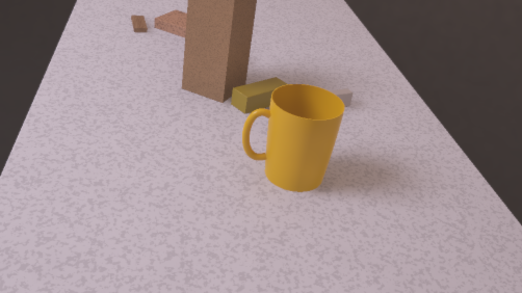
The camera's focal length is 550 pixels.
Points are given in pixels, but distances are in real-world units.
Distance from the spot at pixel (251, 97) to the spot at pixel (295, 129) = 21.8 centimeters
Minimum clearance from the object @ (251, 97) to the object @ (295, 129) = 12.3 centimeters
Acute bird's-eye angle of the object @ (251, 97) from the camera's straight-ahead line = 44 degrees
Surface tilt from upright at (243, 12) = 0 degrees
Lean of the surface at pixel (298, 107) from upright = 3 degrees
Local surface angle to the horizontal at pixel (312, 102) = 88 degrees
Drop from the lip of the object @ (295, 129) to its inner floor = 11.3 centimeters
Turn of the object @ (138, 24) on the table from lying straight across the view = 74 degrees
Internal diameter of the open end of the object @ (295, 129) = 9.4 centimeters
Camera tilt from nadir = 58 degrees
